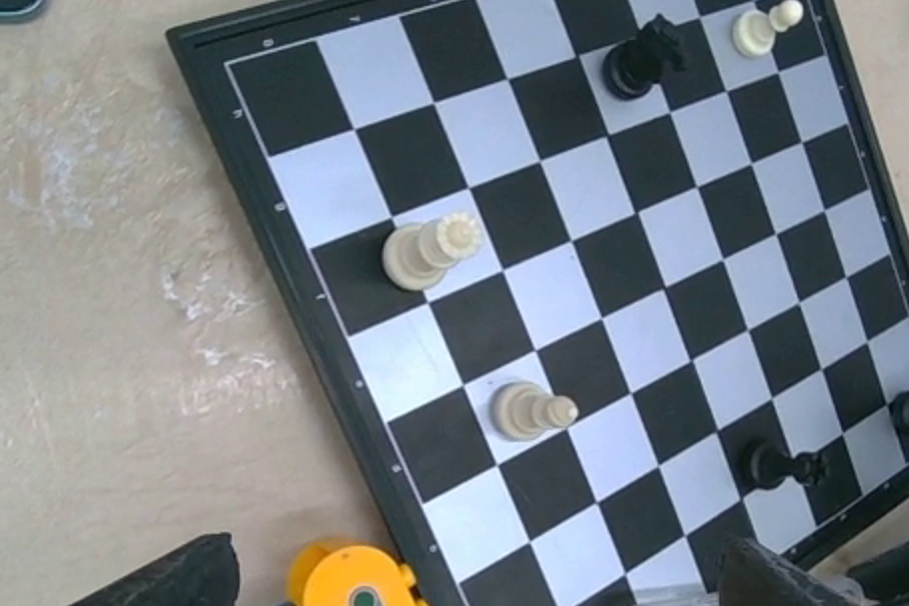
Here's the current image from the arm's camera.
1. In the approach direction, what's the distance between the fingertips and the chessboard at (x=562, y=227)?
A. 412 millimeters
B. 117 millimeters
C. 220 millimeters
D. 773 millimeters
C. 220 millimeters
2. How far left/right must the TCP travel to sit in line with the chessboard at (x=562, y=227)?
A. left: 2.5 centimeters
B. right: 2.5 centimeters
B. right: 2.5 centimeters
